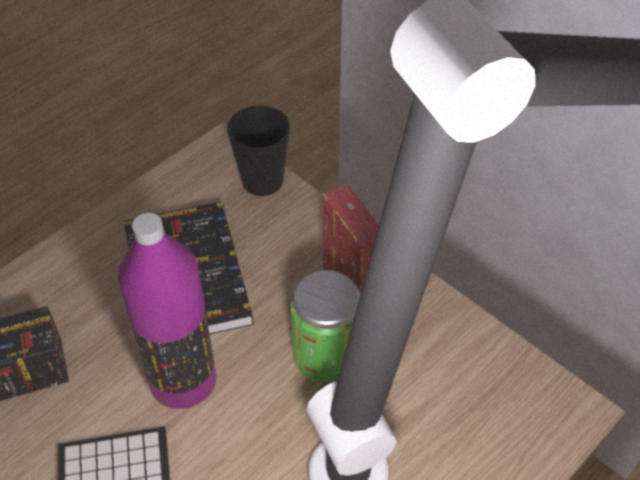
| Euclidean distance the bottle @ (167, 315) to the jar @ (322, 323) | 18.8 cm. |
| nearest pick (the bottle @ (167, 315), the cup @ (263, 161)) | The bottle. |
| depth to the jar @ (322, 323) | 106.2 cm. |
